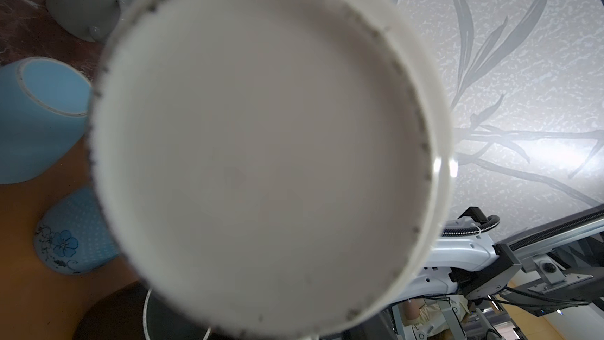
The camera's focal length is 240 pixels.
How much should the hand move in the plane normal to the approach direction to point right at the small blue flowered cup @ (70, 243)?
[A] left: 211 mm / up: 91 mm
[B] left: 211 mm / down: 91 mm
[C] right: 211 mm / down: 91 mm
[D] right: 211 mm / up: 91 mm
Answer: B
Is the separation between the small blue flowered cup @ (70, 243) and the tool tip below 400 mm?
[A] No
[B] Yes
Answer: B
